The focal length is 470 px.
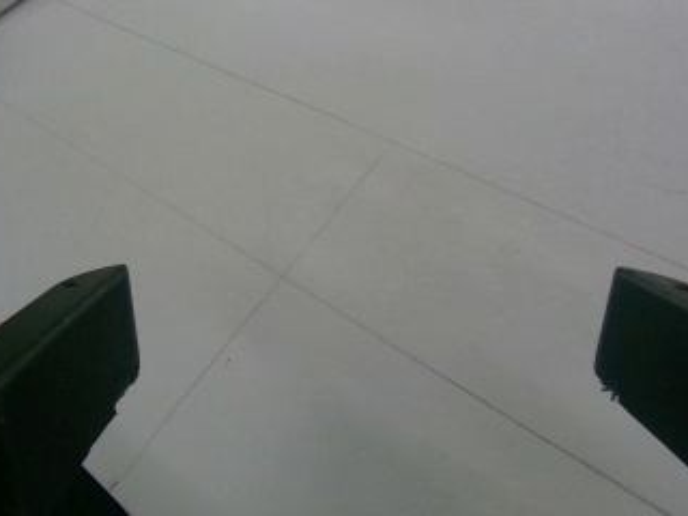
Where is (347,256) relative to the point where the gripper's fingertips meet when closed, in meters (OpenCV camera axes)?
(-0.002, -0.007, 0.102)

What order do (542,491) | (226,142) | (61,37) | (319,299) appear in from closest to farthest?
(542,491) < (319,299) < (226,142) < (61,37)

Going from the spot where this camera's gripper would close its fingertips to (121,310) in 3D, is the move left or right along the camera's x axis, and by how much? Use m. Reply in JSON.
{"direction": "left", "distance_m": 0.044}

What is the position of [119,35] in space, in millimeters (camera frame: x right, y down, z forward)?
(-156, -154, 314)

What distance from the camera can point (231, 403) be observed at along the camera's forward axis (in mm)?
186

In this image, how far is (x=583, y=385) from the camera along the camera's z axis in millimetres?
178

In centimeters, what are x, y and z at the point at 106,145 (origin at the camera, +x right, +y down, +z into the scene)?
(-13.8, -6.6, 26.4)

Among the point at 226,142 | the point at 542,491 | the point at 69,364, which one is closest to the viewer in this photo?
the point at 69,364

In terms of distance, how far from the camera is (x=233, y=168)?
24.6cm

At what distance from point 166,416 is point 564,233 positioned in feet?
0.61

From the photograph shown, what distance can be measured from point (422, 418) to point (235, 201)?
13.6 centimetres

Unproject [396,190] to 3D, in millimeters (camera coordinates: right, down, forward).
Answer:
(25, -33, 230)

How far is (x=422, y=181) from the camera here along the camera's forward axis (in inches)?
9.08

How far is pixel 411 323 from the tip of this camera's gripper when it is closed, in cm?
8.9

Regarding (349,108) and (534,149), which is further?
(349,108)

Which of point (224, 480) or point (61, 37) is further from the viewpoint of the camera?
point (61, 37)

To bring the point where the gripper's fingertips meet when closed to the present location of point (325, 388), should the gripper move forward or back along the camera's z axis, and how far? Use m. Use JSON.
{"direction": "forward", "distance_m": 0.074}

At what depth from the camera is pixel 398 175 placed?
234mm

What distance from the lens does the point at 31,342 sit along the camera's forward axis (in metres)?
0.06

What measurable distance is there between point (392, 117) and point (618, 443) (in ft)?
0.59

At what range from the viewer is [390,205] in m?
0.23

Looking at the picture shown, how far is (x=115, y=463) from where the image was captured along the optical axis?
0.18 m

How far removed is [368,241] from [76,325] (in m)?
0.16

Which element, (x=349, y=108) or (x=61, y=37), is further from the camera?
(x=61, y=37)

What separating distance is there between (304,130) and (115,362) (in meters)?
0.20

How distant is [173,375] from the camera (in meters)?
0.19
